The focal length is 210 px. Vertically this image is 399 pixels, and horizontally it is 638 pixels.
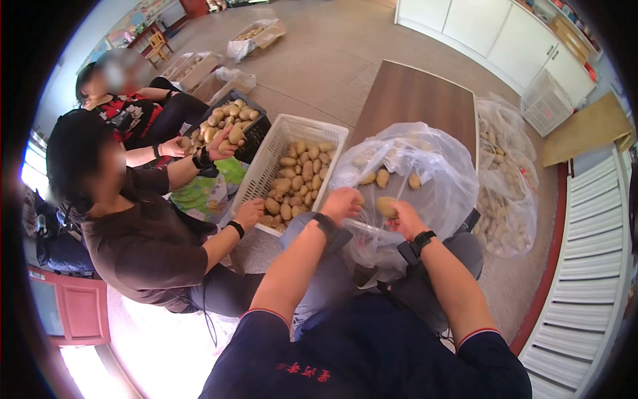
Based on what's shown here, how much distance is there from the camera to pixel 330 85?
118.2 cm

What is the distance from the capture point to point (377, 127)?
78.9 centimetres

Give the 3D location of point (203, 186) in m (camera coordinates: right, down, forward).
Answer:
(-0.472, -0.081, 0.627)

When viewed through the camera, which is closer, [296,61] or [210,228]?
[210,228]

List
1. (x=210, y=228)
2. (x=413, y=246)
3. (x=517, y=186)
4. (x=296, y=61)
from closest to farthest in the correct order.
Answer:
(x=413, y=246) → (x=210, y=228) → (x=517, y=186) → (x=296, y=61)

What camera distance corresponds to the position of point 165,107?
72.3 centimetres

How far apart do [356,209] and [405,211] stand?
142 millimetres

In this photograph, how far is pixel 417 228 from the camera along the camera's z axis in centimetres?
48.5

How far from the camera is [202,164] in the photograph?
556 millimetres

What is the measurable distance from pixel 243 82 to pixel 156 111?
0.581m

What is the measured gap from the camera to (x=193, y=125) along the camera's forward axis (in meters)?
0.796

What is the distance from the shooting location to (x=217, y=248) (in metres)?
0.509

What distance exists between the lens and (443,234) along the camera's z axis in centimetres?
58.8

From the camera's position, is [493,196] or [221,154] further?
[493,196]

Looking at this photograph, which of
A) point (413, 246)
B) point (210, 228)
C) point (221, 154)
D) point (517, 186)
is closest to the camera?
point (413, 246)

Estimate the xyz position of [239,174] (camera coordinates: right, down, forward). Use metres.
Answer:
(-0.400, -0.147, 0.797)

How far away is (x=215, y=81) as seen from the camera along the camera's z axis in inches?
46.61

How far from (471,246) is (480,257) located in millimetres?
48

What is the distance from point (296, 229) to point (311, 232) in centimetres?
9.4

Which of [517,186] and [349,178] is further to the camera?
[517,186]

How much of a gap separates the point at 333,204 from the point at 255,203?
0.329 meters

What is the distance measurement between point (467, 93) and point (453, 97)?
0.435 ft

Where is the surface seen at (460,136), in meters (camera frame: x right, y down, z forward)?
(0.569, -0.324, 0.748)
